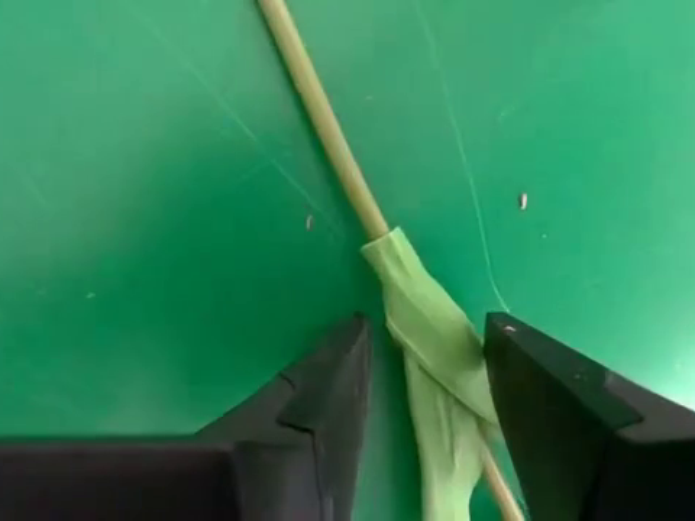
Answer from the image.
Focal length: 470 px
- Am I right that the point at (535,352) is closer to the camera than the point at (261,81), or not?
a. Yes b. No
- a
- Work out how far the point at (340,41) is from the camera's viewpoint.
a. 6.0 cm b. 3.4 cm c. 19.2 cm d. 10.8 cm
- d
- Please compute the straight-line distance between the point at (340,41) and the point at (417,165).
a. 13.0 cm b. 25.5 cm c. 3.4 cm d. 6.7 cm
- c
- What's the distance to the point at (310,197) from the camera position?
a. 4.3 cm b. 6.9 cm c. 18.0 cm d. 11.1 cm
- d
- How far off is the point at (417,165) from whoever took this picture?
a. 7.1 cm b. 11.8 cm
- b
